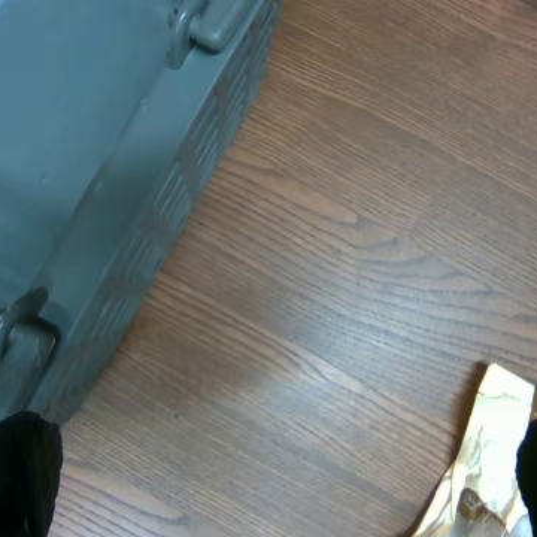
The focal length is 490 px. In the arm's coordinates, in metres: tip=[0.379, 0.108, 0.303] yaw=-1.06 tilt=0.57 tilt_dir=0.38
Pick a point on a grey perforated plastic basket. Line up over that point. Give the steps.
Grey perforated plastic basket: at (23, 121)
Where the gripper would land: (253, 350)
Gap right in the image ~ -0.195 m
Gap up in the image ~ 0.187 m
Image right, in the arm's axes = (cos(yaw), sin(yaw)) = (cos(-1.06), sin(-1.06)) = (0.489, -0.872)
Image up, in the arm's axes = (-sin(yaw), cos(yaw)) = (0.872, 0.489)
Move = gap right * image right + gap up * image up = -0.195 * (0.489, -0.872) + 0.187 * (0.872, 0.489) = (0.068, 0.261) m
Goal = tip + move = (0.379, 0.108) + (0.068, 0.261) = (0.447, 0.369) m
Distance to move = sqrt(0.068**2 + 0.261**2) = 0.270 m
Already lined up (within 0.02 m)? 0.270 >= 0.02, so no
